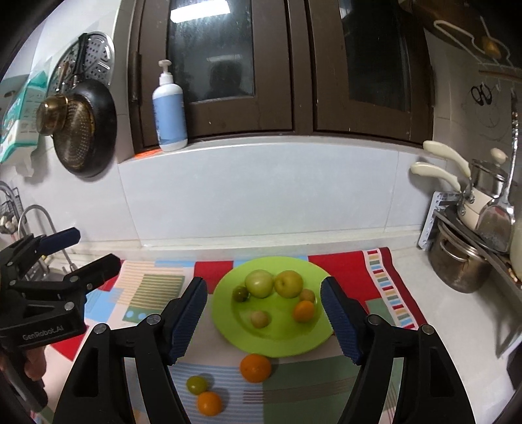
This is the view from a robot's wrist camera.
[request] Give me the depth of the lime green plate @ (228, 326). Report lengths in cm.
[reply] 27.5 cm
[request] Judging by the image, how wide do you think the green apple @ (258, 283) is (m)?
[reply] 0.049 m
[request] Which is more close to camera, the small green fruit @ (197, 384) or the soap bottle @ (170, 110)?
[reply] the small green fruit
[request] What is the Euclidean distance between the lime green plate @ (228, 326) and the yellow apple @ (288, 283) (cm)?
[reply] 11.8 cm
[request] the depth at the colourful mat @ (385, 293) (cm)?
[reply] 31.7 cm
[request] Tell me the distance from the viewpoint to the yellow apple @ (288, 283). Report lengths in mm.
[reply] 313 mm
